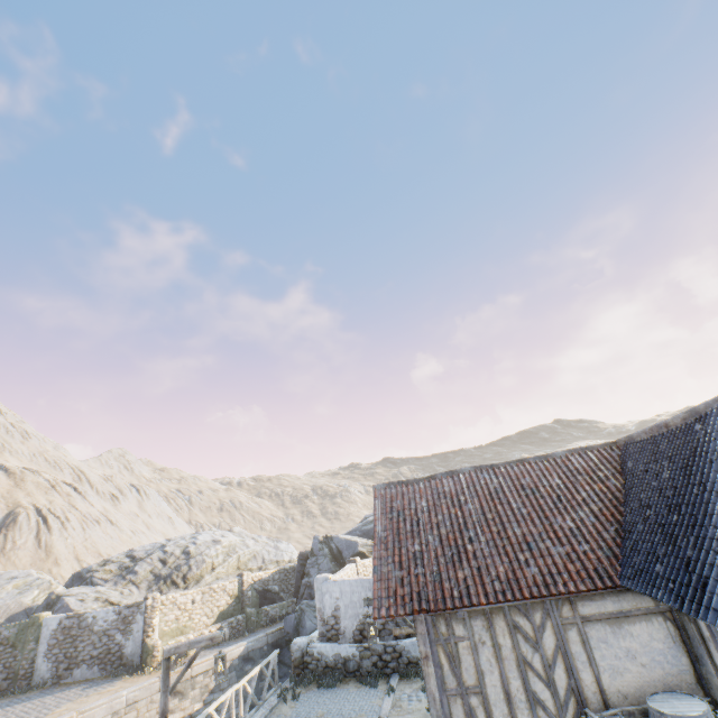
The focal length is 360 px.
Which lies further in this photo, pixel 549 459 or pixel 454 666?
pixel 549 459

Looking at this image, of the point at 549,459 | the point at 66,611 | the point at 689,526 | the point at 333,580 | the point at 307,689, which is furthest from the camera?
the point at 66,611

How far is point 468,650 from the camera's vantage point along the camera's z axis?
7762 millimetres

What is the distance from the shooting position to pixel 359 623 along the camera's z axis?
1399 cm

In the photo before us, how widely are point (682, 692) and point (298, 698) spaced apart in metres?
11.0

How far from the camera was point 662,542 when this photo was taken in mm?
6812

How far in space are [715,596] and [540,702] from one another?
172 inches

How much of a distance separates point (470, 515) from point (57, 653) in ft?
77.1

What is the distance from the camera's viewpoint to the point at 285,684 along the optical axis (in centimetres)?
1321

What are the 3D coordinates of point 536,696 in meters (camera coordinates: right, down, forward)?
(3.59, 6.81, 7.25)

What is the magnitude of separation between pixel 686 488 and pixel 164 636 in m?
24.6

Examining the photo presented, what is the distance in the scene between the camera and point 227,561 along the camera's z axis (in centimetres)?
2964

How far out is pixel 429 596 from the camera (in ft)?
27.2

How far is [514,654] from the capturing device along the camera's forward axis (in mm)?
7570

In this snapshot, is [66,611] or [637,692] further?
[66,611]

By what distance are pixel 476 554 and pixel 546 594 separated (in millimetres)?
1662

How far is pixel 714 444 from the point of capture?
6.59 m

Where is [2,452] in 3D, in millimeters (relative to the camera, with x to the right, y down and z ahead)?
(-63872, 16798, 64375)

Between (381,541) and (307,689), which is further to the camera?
(307,689)

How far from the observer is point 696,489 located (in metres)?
6.55

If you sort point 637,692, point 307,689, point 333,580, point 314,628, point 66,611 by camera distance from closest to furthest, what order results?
point 637,692 → point 307,689 → point 333,580 → point 314,628 → point 66,611

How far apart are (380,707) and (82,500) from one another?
228 feet

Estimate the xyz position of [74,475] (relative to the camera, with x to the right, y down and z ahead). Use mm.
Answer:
(-57533, 23490, 72625)
